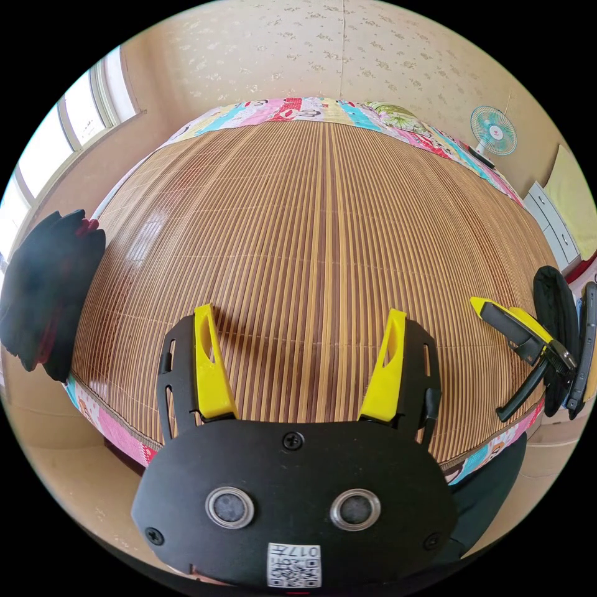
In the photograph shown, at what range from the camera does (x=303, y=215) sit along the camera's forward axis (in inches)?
8.32

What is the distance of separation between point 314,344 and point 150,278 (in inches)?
8.87

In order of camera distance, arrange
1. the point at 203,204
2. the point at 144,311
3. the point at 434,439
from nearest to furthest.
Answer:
1. the point at 434,439
2. the point at 144,311
3. the point at 203,204

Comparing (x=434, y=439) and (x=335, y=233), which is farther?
(x=335, y=233)

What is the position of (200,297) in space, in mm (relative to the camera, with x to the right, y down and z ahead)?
(-107, -8, 167)

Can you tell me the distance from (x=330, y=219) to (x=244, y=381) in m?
0.21

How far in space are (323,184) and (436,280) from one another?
0.715 ft

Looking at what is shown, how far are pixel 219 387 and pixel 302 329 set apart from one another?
0.10m

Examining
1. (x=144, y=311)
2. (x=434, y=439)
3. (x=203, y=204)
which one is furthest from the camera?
(x=203, y=204)

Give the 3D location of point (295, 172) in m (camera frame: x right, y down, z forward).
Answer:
(-0.011, -0.229, 0.254)

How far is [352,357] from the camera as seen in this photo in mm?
148

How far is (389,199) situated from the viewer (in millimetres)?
235

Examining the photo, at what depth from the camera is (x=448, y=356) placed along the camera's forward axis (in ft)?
0.48

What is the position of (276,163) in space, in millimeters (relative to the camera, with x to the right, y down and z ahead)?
(-49, -269, 268)

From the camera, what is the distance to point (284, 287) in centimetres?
17.2

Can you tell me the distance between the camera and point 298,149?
0.30 m

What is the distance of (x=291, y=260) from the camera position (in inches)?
7.24

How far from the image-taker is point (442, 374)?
13.7 cm

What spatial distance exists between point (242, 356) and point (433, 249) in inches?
10.65

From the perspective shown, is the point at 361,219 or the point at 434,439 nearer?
the point at 434,439

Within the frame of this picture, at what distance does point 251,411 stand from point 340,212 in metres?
0.25

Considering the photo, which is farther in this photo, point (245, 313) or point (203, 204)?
point (203, 204)

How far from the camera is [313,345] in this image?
0.496ft
